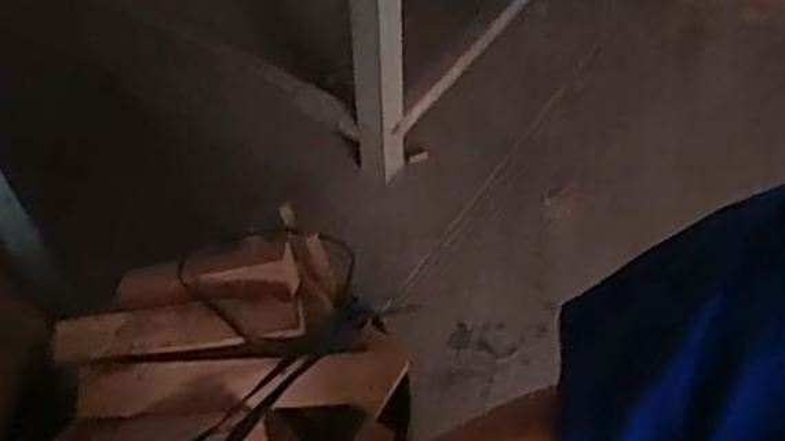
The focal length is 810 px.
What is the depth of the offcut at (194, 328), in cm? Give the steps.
Endpoints: (54, 343), (302, 312)
Actual size ≈ 32.8 cm
Apparent size = sqrt((302 - 54)^2 + (343 - 312)^2) = 250 px
Depth = focal length * actual size / apparent size = 810 * 32.8 / 250 = 106.3 cm
